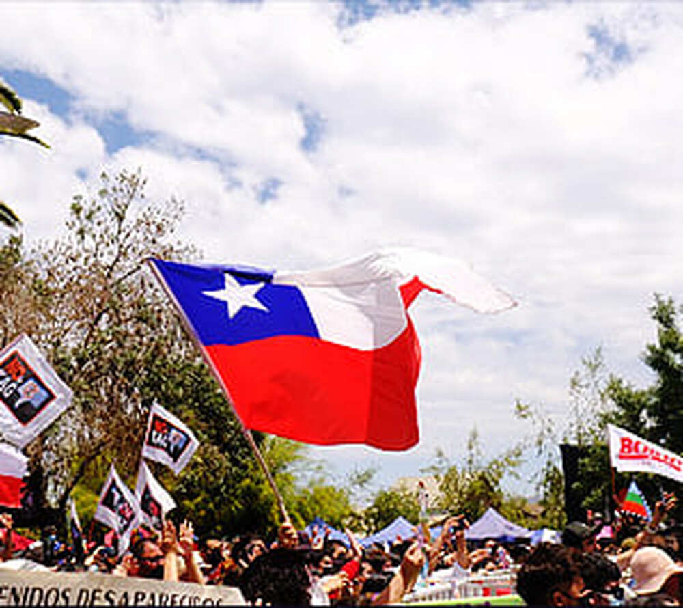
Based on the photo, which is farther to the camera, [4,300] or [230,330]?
[4,300]

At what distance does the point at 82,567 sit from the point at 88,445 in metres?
19.3

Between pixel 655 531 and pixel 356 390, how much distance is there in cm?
287

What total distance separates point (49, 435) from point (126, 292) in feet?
17.0

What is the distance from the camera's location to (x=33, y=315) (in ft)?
99.1

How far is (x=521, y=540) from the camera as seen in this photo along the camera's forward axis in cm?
2764

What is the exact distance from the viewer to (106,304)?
3150 centimetres

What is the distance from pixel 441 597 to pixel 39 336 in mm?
24893

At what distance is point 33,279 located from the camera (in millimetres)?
30859

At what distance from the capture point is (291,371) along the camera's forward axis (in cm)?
804

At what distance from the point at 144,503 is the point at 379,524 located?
47446 mm

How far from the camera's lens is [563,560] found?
4.89 meters

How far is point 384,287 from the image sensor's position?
818 cm

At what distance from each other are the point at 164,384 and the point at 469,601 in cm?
2694

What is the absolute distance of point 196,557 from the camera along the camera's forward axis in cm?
638

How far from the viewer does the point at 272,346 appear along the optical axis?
8.18 meters

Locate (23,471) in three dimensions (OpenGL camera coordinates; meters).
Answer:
(-4.16, -2.20, -12.68)

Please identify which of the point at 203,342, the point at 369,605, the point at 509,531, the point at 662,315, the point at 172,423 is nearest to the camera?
the point at 369,605

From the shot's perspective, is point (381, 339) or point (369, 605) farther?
point (381, 339)

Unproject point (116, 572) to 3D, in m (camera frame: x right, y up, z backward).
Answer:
(-1.64, -1.96, -7.06)

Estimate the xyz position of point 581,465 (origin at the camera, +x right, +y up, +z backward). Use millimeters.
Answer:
(10361, -6971, -41781)

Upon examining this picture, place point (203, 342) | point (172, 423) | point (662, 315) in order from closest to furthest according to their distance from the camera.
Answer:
1. point (203, 342)
2. point (172, 423)
3. point (662, 315)

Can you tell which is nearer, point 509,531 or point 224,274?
point 224,274
